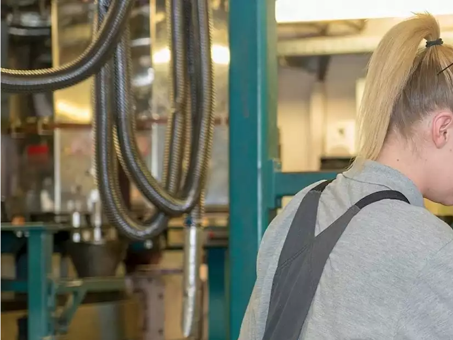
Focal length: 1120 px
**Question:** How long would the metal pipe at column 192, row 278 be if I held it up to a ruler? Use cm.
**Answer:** Around 30.7 centimetres long.

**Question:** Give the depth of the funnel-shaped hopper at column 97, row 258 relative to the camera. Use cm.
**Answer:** Maybe 421.7 centimetres.

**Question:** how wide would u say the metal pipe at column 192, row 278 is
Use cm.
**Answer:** Probably around 4.3 centimetres.

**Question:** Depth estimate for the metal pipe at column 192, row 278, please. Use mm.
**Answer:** Approximately 2882 millimetres.

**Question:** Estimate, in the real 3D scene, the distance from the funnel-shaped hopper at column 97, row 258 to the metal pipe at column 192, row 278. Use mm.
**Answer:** Close to 1444 millimetres.

